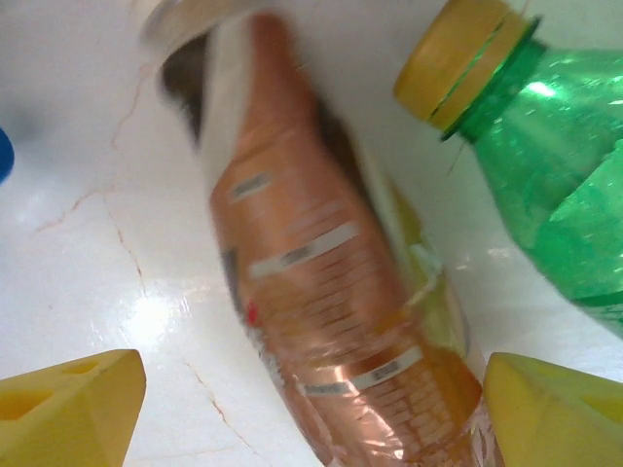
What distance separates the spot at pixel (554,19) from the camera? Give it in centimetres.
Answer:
10.0cm
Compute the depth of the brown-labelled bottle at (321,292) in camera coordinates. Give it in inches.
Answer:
3.3in
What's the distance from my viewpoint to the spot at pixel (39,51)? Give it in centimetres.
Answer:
12.3cm
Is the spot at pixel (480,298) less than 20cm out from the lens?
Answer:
Yes
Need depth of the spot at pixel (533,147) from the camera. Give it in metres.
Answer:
0.080m
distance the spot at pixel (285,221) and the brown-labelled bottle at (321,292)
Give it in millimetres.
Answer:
17mm
